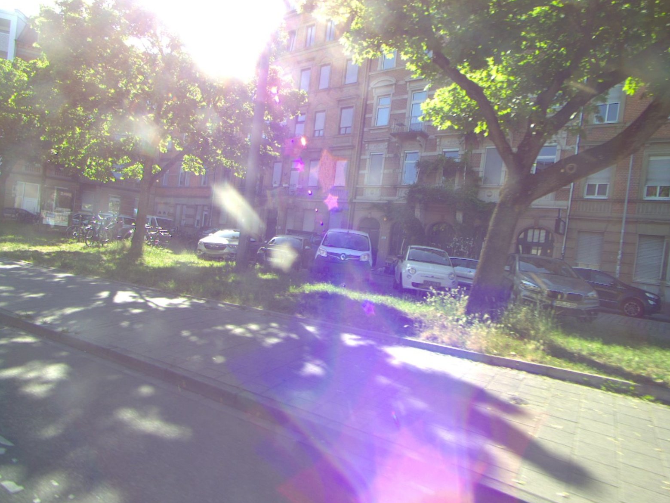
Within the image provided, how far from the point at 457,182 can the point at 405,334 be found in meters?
19.5

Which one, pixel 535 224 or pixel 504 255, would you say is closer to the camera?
pixel 504 255

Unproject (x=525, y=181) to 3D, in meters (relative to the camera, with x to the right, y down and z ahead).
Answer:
(3.22, -1.13, 7.25)

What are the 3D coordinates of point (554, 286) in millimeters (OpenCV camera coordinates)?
(4892, 753, 9516)

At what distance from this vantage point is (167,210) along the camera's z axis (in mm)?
44306

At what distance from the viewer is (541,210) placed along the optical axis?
2161 cm

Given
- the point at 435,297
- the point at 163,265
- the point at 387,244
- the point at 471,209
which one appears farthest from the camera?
the point at 387,244

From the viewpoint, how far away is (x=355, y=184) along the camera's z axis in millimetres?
29108

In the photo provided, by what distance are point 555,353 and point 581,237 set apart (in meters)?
17.2

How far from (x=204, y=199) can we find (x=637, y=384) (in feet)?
127

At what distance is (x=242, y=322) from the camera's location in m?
6.82

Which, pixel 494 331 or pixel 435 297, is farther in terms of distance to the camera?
pixel 435 297

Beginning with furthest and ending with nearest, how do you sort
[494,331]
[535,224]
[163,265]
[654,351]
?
[535,224]
[163,265]
[654,351]
[494,331]

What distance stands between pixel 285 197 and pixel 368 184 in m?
6.72

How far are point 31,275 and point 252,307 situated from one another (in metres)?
5.23

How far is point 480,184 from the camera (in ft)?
77.5

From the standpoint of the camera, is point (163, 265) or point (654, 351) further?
point (163, 265)

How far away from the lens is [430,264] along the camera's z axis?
12218 millimetres

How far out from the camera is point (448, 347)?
6002 mm

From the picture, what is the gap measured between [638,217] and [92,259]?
21.9 metres

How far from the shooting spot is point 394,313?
7988 mm

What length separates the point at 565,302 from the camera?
30.2 feet

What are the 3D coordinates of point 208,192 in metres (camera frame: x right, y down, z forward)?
(-11.78, -5.26, 39.50)
